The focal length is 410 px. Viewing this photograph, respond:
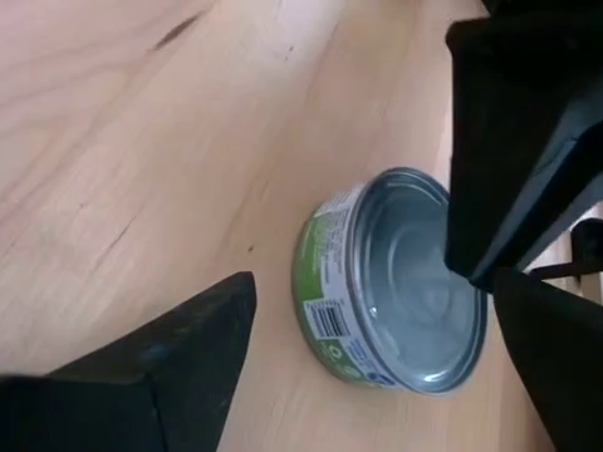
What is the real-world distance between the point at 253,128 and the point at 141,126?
0.043 meters

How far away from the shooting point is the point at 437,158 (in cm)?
24.6

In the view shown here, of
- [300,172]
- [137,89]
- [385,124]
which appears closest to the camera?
[137,89]

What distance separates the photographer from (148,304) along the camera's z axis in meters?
0.121

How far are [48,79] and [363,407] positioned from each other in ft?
0.509

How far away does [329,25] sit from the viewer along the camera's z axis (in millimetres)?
207

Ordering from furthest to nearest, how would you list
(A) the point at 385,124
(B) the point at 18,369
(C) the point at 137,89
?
(A) the point at 385,124 > (C) the point at 137,89 > (B) the point at 18,369

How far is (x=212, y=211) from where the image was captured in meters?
0.141

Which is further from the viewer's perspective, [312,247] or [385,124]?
[385,124]

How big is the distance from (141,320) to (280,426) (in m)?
0.059

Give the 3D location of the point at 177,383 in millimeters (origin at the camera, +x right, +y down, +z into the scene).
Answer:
(-20, 26, 69)

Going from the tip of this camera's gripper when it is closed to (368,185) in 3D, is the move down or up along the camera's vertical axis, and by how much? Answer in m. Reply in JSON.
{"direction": "up", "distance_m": 0.033}

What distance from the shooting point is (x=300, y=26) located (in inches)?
7.58

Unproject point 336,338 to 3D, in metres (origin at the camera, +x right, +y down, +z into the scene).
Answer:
(0.012, 0.038, 0.139)

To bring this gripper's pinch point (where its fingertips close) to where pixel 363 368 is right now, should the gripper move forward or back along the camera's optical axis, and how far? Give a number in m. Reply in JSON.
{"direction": "forward", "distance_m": 0.029}

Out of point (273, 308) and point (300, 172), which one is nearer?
point (273, 308)

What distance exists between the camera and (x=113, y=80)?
0.130 metres

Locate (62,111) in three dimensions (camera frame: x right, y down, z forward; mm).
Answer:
(-67, -32, 119)

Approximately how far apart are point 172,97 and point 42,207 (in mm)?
55

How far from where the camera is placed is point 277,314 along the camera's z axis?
14.7 cm

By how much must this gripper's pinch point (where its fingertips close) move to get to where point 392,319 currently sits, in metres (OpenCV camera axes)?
(0.012, 0.013, 0.027)

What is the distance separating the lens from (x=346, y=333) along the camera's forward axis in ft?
0.439

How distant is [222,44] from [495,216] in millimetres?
119

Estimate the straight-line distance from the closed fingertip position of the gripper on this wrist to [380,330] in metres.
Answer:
0.027

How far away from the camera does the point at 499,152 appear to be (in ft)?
0.413

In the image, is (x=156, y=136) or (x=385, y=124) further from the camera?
(x=385, y=124)

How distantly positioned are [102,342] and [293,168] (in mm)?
93
